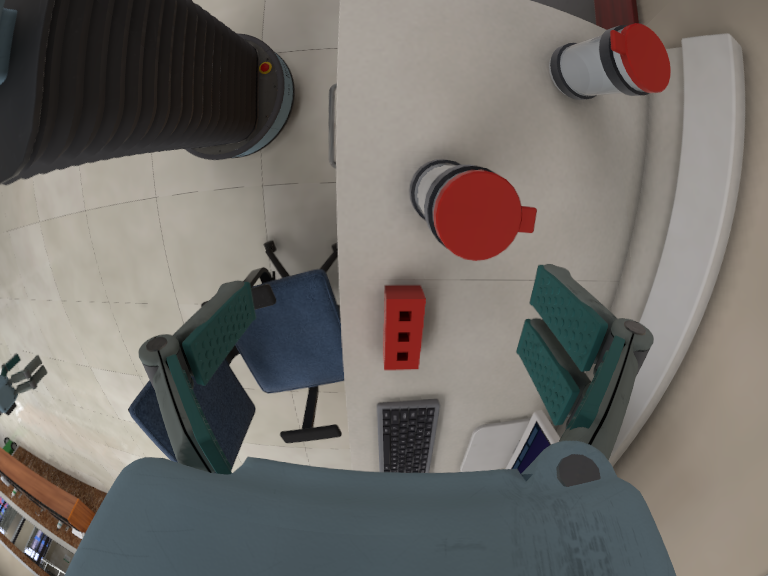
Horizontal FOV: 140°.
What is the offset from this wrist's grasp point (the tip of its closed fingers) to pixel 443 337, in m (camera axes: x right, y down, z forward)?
(0.109, 0.085, 0.446)

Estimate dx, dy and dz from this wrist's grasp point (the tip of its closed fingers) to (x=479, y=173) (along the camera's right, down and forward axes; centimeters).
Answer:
(8.7, -11.5, 14.2)

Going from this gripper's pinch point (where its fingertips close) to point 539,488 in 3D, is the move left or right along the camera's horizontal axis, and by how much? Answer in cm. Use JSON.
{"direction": "right", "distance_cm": 1.9}

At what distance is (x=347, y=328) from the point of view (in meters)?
0.556

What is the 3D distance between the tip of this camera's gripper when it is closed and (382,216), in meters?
0.361

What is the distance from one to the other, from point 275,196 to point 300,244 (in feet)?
0.821

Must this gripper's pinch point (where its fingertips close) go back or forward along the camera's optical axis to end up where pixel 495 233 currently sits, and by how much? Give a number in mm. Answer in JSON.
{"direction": "forward", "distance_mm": 169}

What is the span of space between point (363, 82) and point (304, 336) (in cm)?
87.3

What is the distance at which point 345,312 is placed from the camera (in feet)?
1.775

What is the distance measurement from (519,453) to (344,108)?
727 mm

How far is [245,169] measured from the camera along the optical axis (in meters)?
1.235

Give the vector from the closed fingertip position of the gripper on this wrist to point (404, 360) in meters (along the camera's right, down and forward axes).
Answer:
(0.033, 0.117, 0.402)

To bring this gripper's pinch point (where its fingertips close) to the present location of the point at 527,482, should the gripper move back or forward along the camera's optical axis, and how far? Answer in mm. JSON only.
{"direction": "back", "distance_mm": 93}

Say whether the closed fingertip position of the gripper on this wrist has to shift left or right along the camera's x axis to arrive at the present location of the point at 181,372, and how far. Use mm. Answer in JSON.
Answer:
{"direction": "left", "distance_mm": 59}

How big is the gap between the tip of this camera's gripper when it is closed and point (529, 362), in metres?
0.065

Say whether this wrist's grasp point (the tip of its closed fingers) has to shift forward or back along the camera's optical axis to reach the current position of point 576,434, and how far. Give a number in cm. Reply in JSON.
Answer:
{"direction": "back", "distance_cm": 8.2}

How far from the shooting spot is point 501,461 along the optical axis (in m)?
0.774

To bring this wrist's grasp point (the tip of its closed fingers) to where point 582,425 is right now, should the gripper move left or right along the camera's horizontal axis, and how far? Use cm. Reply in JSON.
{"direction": "right", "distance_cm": 3.6}

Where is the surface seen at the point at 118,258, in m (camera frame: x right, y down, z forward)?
(-1.524, -0.169, 1.350)

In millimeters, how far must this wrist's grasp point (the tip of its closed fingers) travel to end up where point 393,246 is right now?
372
